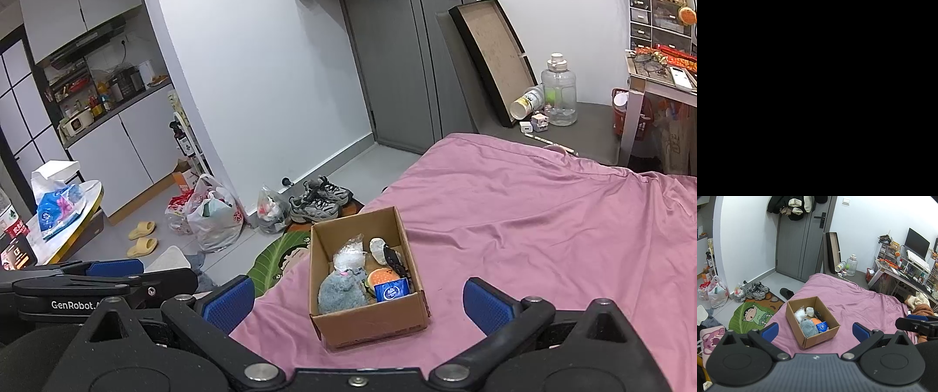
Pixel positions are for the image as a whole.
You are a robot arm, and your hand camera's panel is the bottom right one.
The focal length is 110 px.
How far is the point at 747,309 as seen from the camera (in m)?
1.077

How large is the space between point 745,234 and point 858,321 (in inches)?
55.65

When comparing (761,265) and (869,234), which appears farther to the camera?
(761,265)

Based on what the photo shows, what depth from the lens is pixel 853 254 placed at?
126.0 cm

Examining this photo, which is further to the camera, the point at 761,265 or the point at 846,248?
the point at 761,265

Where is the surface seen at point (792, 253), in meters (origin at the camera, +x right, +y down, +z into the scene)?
(-0.346, -0.642, 1.569)

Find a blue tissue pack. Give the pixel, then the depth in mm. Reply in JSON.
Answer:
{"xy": [822, 327], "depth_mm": 484}

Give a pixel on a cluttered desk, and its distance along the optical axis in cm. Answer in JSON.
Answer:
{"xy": [907, 271], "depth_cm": 91.4}

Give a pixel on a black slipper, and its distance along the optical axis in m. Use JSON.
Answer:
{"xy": [786, 293], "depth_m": 1.329}

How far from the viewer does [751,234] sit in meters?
1.050

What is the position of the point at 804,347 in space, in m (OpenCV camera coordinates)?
(-0.045, 0.199, 0.408)

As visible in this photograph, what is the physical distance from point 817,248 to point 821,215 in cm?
45.4

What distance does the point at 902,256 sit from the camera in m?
0.933

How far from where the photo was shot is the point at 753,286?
1.210 metres

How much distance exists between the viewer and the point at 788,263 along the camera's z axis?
5.539ft

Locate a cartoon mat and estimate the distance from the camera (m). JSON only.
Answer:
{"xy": [752, 315], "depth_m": 1.039}

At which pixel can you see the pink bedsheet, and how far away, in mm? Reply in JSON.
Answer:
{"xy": [855, 301], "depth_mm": 730}

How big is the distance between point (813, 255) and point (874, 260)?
80.5 cm

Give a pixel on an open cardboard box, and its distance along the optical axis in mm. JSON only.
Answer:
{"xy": [821, 335], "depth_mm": 404}

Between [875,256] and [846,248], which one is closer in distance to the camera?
[875,256]

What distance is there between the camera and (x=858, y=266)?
131.3cm

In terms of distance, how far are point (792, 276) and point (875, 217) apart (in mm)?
1503

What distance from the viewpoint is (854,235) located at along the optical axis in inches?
44.68
